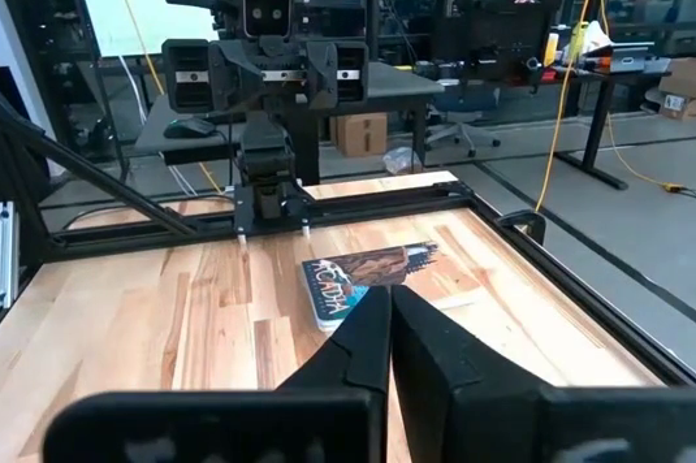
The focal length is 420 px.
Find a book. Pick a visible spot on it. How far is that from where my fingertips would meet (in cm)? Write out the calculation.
Where the fingertips would meet: pixel (394, 300), depth ≈ 10.9 cm
Book: pixel (413, 265), depth ≈ 61.3 cm
Forward = object depth − fingertip depth = 61.3 − 10.9 = 50.4 cm
Right of the fingertips ≈ 7.6 cm
Down from the fingertips ≈ 3.6 cm
Distance = √(forward² + right² + down²) = √(50.4² + 7.6² + 3.6²) = 51.1 cm
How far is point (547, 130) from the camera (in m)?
3.793
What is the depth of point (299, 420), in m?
0.035
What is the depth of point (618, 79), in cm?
252.1
